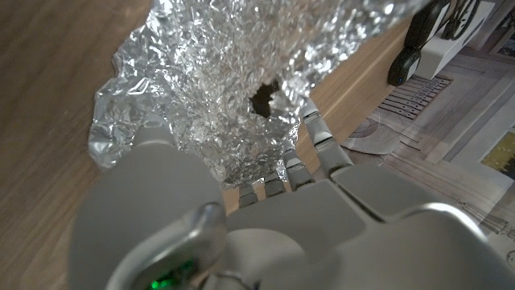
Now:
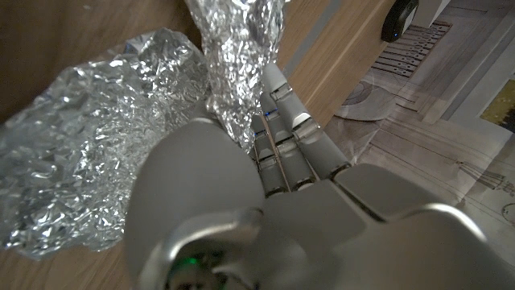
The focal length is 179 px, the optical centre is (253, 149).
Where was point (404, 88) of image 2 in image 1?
[408, 128]
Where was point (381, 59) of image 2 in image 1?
[387, 101]
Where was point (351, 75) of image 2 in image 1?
[358, 109]
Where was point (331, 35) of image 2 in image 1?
[343, 67]
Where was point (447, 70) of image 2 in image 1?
[449, 117]
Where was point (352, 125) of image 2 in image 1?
[358, 156]
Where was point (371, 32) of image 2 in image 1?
[378, 74]
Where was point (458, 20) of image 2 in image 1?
[458, 76]
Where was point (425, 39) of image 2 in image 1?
[428, 88]
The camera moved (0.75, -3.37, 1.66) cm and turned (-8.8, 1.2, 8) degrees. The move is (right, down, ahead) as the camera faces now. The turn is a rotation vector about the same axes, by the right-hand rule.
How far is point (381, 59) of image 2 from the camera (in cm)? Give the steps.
Same point in image 1: (387, 101)
Lens distortion: small, but non-square pixels can throw off triangulation
Estimated depth ~ 43.7 cm
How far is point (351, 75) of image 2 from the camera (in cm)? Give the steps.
Same point in image 1: (358, 109)
Lens distortion: small, but non-square pixels can throw off triangulation
Estimated depth ~ 37.6 cm
